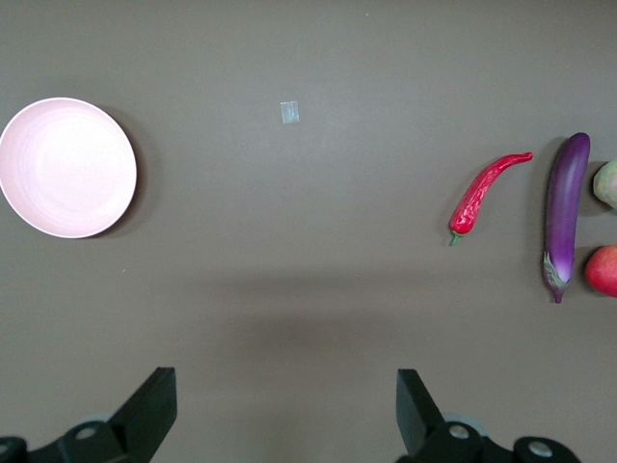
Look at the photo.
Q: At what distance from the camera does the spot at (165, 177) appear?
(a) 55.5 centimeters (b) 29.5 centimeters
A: (a) 55.5 centimeters
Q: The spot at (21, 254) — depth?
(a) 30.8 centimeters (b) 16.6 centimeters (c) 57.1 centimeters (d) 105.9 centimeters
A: (c) 57.1 centimeters
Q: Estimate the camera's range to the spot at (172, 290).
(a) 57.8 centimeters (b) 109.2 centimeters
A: (a) 57.8 centimeters
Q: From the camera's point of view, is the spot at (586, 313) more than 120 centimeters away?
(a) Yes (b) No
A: (b) No
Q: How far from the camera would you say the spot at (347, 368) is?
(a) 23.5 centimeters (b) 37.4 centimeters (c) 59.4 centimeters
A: (c) 59.4 centimeters
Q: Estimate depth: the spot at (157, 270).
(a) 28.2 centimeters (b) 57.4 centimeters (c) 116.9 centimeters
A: (b) 57.4 centimeters
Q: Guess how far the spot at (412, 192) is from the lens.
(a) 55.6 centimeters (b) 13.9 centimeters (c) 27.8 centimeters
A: (a) 55.6 centimeters
